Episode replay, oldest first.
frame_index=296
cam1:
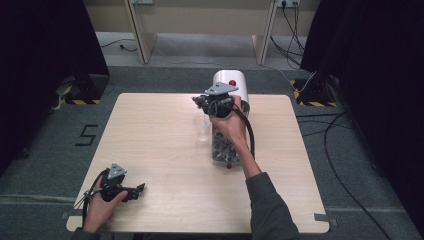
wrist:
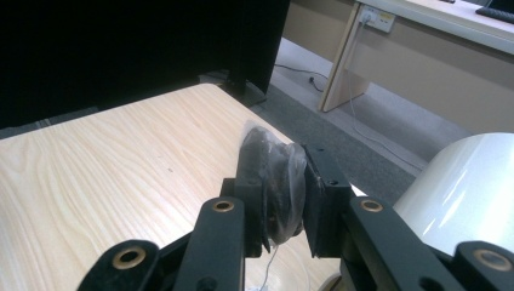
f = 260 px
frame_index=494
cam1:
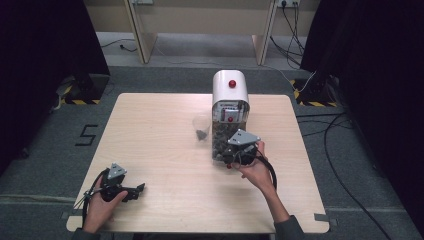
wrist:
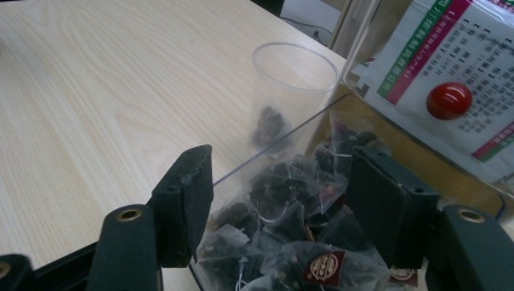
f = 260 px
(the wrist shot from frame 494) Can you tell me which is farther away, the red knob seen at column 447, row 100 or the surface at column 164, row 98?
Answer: surface at column 164, row 98
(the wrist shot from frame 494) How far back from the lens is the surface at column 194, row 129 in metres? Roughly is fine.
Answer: 0.27
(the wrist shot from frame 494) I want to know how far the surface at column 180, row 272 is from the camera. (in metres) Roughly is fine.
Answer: 0.18
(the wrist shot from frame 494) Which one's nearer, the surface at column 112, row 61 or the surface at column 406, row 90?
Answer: surface at column 406, row 90
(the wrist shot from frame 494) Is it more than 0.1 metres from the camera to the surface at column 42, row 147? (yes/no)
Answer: Yes.
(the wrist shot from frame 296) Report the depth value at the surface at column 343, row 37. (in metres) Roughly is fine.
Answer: 1.42
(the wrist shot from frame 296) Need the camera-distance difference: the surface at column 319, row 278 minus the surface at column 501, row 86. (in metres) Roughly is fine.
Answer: -0.79
